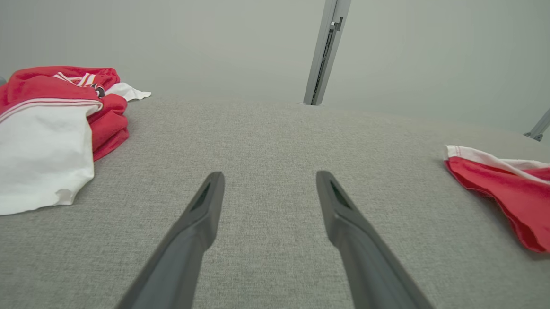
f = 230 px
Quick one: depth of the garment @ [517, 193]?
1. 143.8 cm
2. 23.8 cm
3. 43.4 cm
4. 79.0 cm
2.

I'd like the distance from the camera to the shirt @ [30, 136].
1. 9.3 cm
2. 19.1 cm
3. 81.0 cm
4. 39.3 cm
2.

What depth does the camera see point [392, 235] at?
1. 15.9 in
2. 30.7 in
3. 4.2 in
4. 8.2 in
4.

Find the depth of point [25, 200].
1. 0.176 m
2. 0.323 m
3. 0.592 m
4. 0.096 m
1.

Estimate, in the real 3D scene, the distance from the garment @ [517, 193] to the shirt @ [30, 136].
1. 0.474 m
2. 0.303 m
1.

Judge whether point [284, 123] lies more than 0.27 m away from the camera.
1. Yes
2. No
1.

